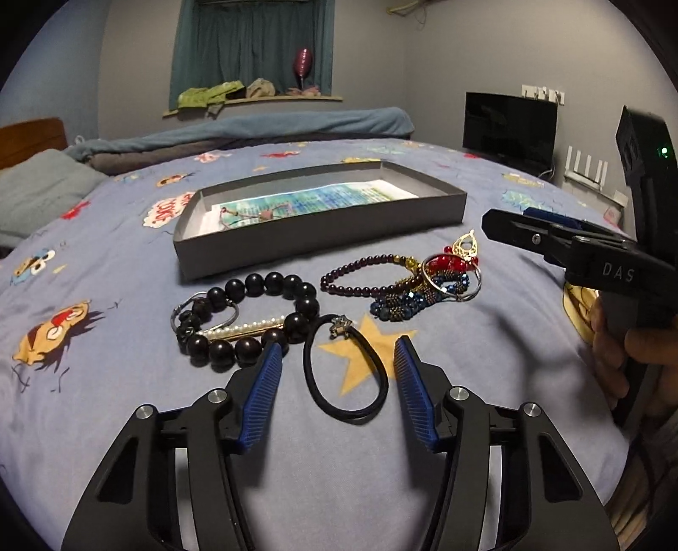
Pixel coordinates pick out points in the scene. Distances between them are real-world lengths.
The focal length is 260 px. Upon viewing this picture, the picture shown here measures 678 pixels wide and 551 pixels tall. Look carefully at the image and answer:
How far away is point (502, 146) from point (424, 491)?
1801mm

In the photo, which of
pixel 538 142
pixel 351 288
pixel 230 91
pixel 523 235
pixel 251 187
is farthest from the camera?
pixel 230 91

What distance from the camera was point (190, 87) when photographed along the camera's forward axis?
1593 mm

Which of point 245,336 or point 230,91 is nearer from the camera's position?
point 245,336

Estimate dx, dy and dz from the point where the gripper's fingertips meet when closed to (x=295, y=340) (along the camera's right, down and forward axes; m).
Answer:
(-0.023, -0.003, 0.006)

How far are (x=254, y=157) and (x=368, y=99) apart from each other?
6.709ft

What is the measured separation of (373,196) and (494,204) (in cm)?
19.2

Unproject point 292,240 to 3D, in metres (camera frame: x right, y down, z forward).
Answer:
(-0.038, -0.032, 0.205)

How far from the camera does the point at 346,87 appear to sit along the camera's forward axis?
1.97m

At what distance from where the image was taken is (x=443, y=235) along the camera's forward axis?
0.24 m

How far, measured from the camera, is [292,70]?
7.030 feet

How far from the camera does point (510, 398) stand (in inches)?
3.86

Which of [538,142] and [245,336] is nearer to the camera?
[245,336]

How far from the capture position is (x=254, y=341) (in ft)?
0.41

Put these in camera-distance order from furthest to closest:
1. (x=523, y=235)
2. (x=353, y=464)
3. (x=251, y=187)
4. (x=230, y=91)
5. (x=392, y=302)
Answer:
(x=230, y=91)
(x=251, y=187)
(x=392, y=302)
(x=523, y=235)
(x=353, y=464)

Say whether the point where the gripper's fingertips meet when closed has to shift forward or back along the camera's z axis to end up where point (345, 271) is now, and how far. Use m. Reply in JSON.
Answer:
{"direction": "forward", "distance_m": 0.063}

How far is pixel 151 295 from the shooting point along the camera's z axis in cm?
17.2

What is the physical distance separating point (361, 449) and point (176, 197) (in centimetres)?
49.1

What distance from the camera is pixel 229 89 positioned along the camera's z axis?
1592 mm

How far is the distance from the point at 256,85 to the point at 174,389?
8.680ft

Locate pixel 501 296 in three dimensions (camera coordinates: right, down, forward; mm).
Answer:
(116, 11, 162)

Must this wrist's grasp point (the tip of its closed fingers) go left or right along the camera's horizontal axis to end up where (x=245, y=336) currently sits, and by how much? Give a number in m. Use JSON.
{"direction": "left", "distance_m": 0.048}

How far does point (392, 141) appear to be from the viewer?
1.07 meters

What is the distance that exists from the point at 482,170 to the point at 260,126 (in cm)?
94.6

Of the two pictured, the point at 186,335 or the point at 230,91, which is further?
the point at 230,91

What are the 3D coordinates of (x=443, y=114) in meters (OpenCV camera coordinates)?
(0.890, -1.416, 1.771)

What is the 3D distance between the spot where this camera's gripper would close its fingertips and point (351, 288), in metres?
0.06
